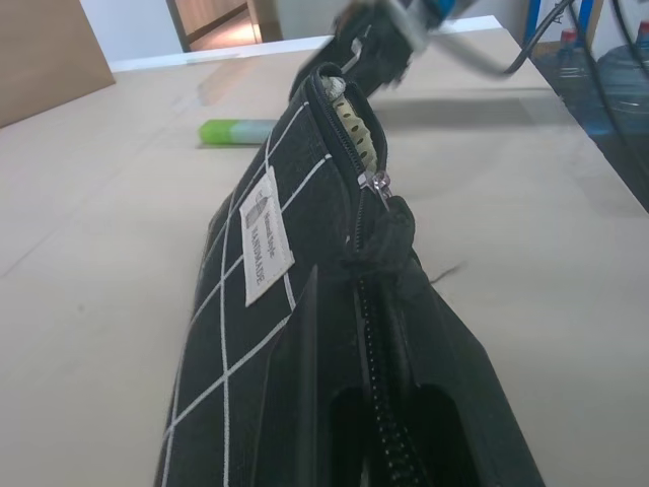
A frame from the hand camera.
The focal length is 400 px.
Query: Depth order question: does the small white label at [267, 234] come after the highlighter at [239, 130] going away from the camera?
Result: No
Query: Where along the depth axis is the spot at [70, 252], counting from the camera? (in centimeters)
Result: 27.8 centimeters
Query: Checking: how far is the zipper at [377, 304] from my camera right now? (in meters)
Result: 0.069 meters
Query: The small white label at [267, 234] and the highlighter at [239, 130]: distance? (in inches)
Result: 9.4 inches
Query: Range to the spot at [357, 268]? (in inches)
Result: 3.0 inches
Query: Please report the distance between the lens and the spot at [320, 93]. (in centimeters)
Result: 14.8 centimeters
